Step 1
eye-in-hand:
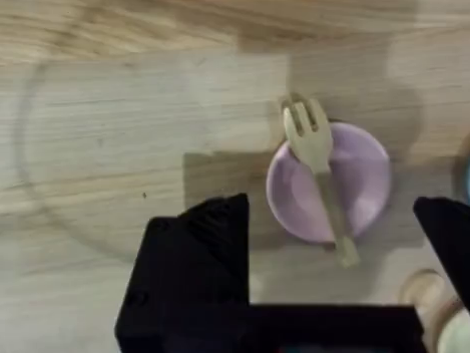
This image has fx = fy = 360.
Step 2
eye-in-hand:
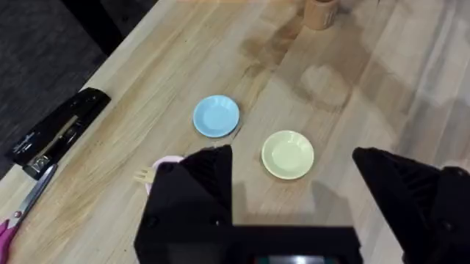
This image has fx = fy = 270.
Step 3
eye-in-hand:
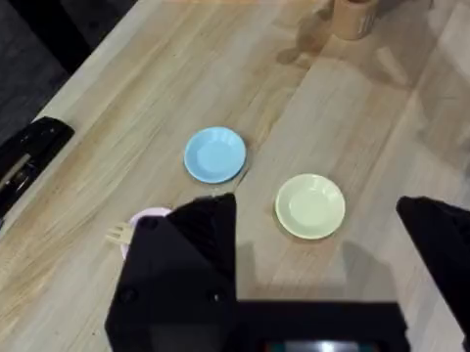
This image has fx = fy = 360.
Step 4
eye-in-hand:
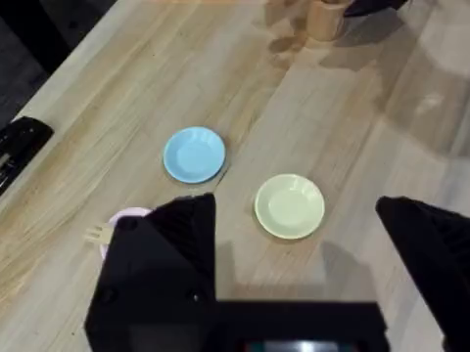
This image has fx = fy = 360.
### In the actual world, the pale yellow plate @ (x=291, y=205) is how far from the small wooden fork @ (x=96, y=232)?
Around 23.8 cm

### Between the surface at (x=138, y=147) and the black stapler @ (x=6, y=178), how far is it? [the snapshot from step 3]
Around 16.7 cm

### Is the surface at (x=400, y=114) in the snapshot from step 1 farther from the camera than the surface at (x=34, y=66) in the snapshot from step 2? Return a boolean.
False

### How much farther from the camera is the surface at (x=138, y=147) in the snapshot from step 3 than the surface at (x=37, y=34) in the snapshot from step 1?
26.9 cm

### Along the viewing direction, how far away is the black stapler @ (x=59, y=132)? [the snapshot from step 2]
Around 44.8 cm

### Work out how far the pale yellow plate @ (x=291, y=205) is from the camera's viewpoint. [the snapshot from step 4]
Around 42.3 cm

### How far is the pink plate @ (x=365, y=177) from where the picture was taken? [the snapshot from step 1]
Around 22.9 cm

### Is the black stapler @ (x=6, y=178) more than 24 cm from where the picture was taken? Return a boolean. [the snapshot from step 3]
True

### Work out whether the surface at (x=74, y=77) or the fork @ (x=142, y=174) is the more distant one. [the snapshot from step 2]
The surface at (x=74, y=77)

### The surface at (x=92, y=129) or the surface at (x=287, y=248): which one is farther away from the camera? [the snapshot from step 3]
The surface at (x=92, y=129)

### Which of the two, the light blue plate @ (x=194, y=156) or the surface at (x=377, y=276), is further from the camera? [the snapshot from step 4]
The light blue plate @ (x=194, y=156)

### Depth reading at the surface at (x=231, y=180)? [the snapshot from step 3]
Around 44.7 cm

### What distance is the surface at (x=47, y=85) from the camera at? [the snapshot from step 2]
Around 164.4 cm

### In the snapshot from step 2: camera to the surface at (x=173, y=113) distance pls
Around 47.6 cm

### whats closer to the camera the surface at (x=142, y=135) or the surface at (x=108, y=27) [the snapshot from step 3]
The surface at (x=142, y=135)

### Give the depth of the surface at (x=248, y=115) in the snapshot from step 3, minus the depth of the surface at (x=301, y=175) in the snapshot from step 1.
25.1 cm

